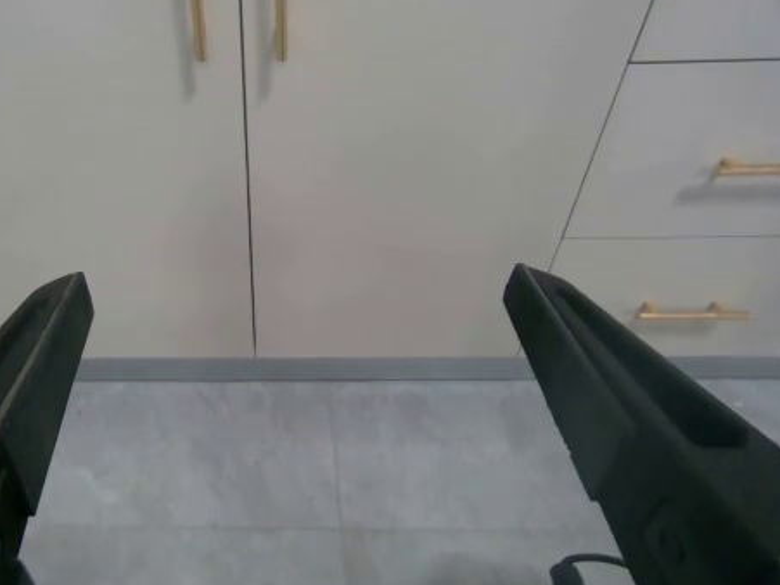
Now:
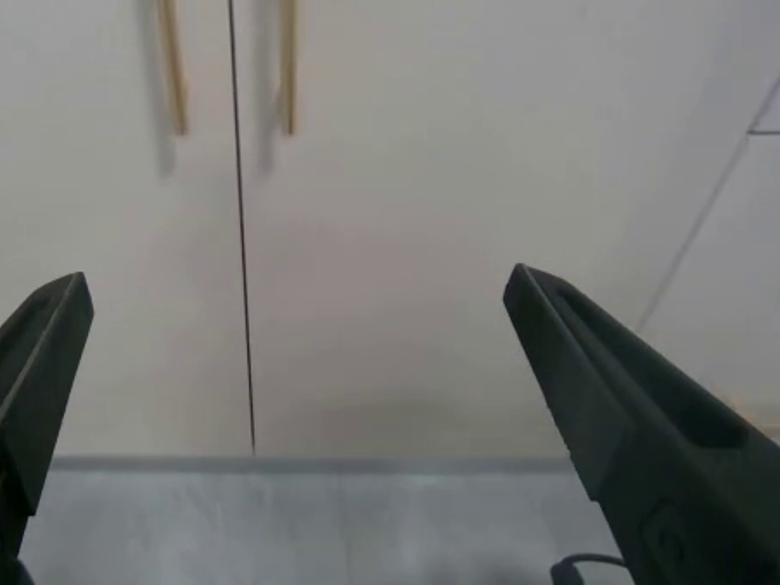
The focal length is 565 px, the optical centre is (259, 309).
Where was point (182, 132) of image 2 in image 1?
[202, 59]
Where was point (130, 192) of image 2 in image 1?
[159, 112]
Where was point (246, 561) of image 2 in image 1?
[247, 450]
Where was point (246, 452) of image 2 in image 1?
[248, 353]
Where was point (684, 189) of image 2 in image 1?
[585, 109]
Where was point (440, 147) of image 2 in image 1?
[395, 74]
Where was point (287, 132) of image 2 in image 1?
[282, 60]
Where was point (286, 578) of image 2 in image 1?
[281, 463]
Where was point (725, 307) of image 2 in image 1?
[633, 215]
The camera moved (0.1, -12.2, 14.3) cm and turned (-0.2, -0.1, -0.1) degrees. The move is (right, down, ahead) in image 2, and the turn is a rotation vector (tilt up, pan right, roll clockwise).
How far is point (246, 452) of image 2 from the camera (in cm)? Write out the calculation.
Match in image 1: (248, 353)
Lens distortion: small
With the camera's turn undone = (248, 353) rotated by (0.2, 0.1, 0.1) degrees = (249, 351)
Shift in y = 351 - 452 = -101 px
Pixels from centre = 351 - 309 = 42 px
Depth = (focal length * move down - pixels from centre * move ahead) / shift = (565 * (-12.2) - 42 * 14.3) / (-101) = (-6893 - 600.6) / (-101) = -7493.6 / (-101) = 74.2 cm
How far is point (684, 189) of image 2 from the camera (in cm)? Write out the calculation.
Match in image 1: (585, 109)
Lens distortion: small
With the camera's turn undone = (585, 109) rotated by (0.2, 0.1, 0.1) degrees = (587, 107)
Shift in x = 587 - 684 = -97 px
Pixels from centre = 587 - 259 = 328 px
Depth = (focal length * move right - pixels from centre * move ahead) / shift = (565 * 0.1 - 328 * 14.3) / (-97) = (56.5 - 4690.4) / (-97) = -4633.9 / (-97) = 47.8 cm
